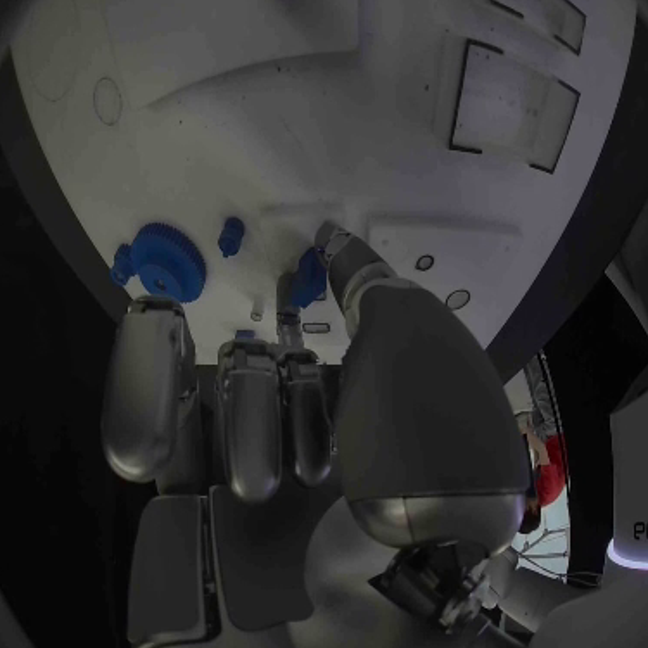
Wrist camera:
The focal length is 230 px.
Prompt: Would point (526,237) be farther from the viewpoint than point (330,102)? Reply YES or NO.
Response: YES

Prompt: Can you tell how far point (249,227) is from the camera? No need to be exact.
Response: 14 cm

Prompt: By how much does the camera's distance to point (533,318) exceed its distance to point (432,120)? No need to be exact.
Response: 11 cm

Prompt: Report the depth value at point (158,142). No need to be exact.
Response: 10 cm

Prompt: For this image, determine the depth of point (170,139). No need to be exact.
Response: 10 cm

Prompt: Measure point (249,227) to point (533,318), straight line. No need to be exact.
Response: 30 cm

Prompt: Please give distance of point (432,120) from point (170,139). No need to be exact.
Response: 14 cm

